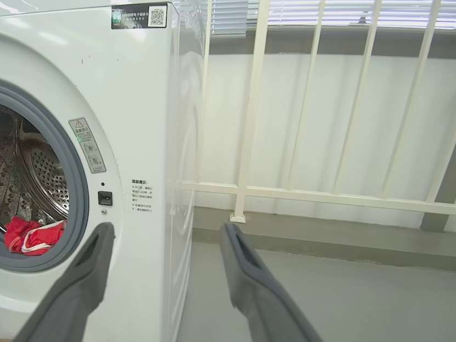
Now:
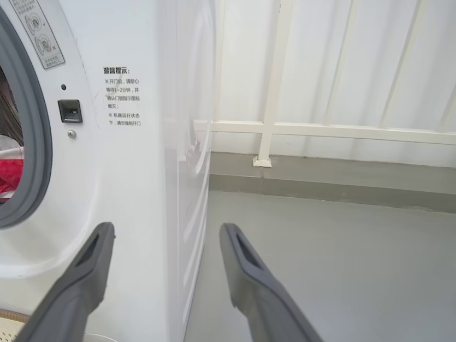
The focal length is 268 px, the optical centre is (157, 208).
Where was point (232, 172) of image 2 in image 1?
[212, 227]
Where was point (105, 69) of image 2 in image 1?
[132, 180]
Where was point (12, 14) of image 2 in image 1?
[75, 141]
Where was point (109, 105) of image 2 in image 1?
[133, 199]
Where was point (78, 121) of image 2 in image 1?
[110, 204]
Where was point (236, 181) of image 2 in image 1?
[216, 234]
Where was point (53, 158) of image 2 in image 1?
[88, 225]
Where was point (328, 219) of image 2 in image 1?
[294, 270]
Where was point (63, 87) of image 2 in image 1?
[102, 184]
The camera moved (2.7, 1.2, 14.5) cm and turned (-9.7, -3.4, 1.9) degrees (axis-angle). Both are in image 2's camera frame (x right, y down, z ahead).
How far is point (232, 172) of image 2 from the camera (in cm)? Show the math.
Match in image 1: (212, 227)
Lens distortion: small
Without the rotation = (212, 227) rotated by (9.7, 3.4, -1.9) degrees = (229, 179)
Shift in y = 179 − 172 = 7 px, too small to triangulate
Depth by eye ≈ 111.0 cm
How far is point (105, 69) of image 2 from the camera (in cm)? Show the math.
Match in image 1: (132, 180)
Lens distortion: small
Without the rotation = (132, 180) rotated by (9.7, 3.4, -1.9) degrees = (146, 134)
Shift in y = 134 − 69 = 65 px
Pixels from centre = 134 − 208 = -74 px
Depth = (focal length × move down − pixels from centre × move ahead) / shift = (268 × 1.2 − (-74) × 14.5) / 65 = (321.6 − (-1073)) / 65 = 1394.6 / 65 = 21.5 cm
